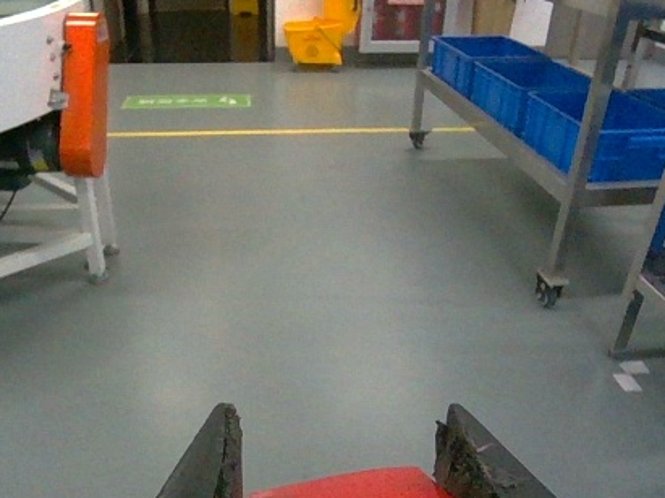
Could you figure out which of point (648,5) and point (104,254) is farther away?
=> Point (104,254) is more distant.
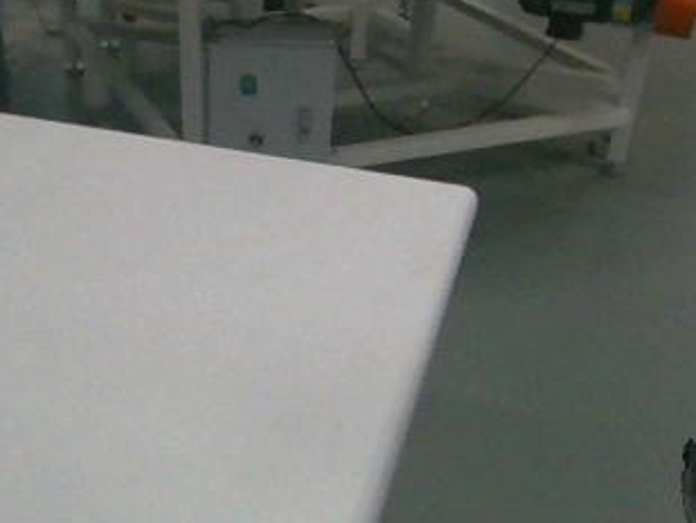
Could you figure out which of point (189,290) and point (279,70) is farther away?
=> Point (279,70) is more distant.
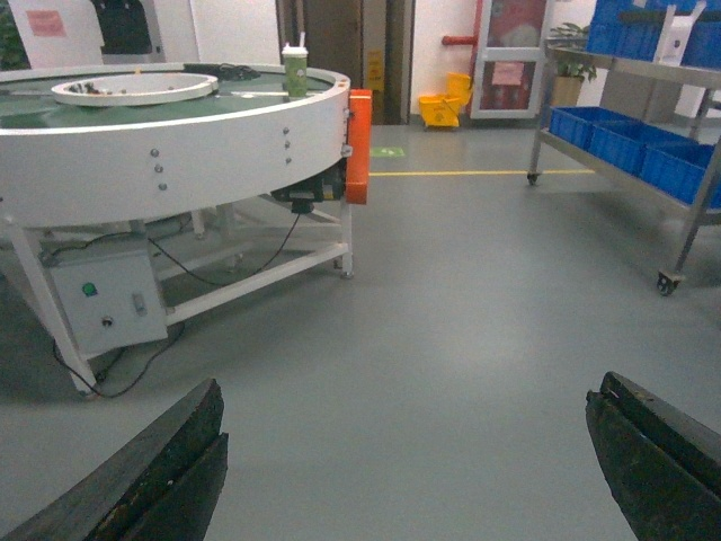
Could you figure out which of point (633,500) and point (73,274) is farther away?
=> Point (73,274) is more distant.
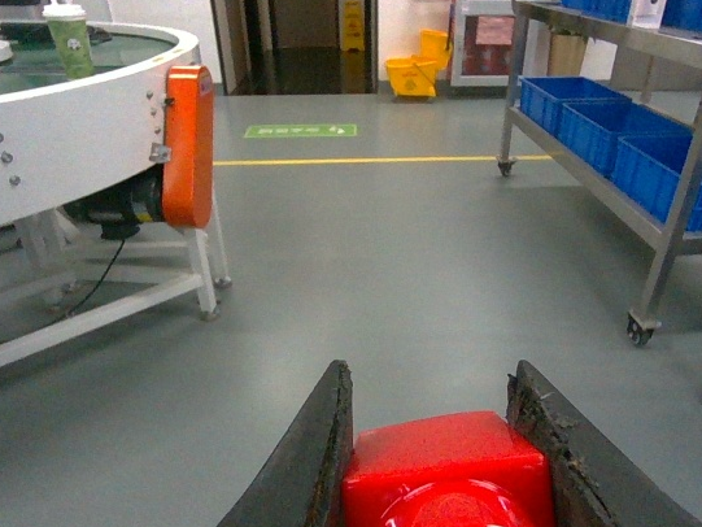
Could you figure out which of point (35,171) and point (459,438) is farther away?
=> Point (35,171) is more distant.
